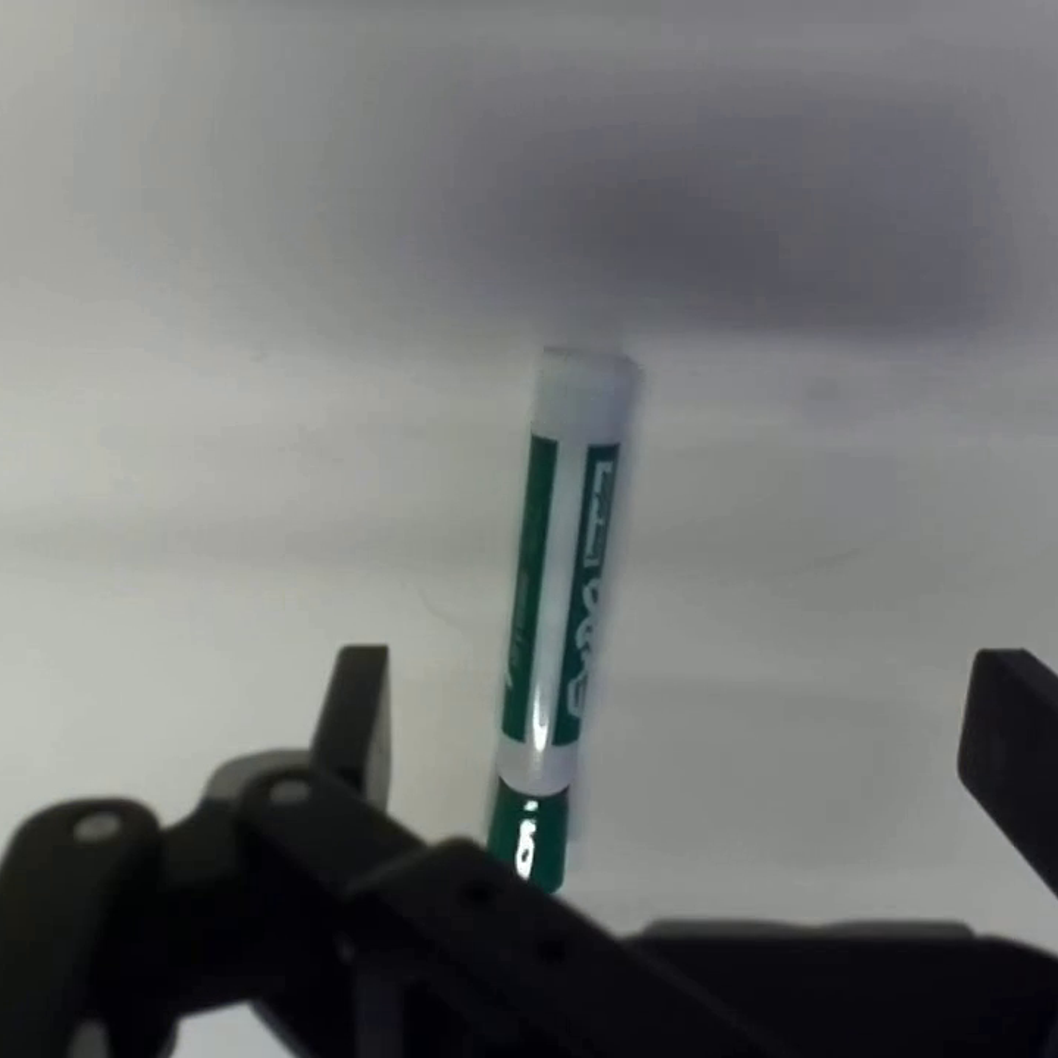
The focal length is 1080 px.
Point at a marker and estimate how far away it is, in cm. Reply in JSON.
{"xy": [554, 619], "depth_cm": 23.9}
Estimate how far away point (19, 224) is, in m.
0.211
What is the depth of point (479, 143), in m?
0.210
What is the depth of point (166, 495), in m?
0.228
